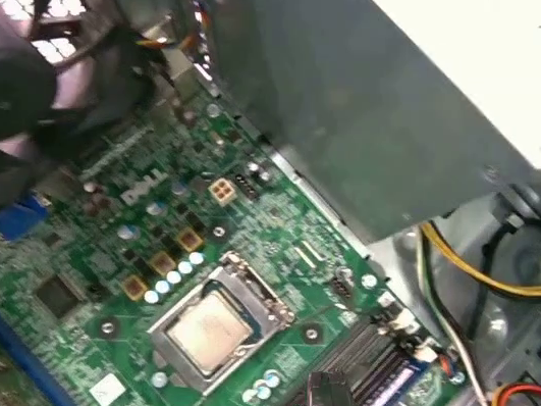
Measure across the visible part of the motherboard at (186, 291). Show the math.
Real size: about 16.1 cm
Endpoints: (52, 402), (305, 194)
Size in the image = sqrt((305 - 52)^2 + (402 - 194)^2) = 328 px
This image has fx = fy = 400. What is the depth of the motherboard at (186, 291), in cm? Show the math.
Depth = focal length * real size / size in the image = 400 * 16.1 / 328 = 19.6 cm
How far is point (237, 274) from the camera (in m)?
0.213
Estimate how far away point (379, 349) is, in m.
0.215
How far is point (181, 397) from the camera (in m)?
0.203
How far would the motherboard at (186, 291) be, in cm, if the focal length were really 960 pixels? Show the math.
Depth = focal length * real size / size in the image = 960 * 16.1 / 328 = 47.1 cm
